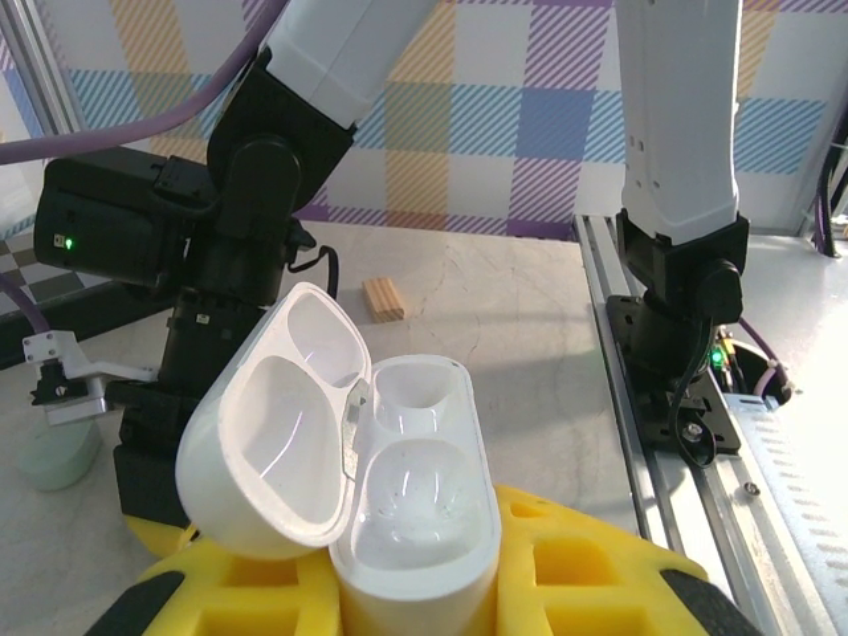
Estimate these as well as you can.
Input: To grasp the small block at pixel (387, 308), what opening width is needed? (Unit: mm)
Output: It measures about 32 millimetres.
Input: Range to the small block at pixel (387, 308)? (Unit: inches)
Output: That's 19.9 inches.
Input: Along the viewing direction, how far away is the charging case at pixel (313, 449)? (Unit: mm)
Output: 66 millimetres from the camera.
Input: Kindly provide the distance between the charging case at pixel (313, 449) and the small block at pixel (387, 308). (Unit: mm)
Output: 440 millimetres or so.
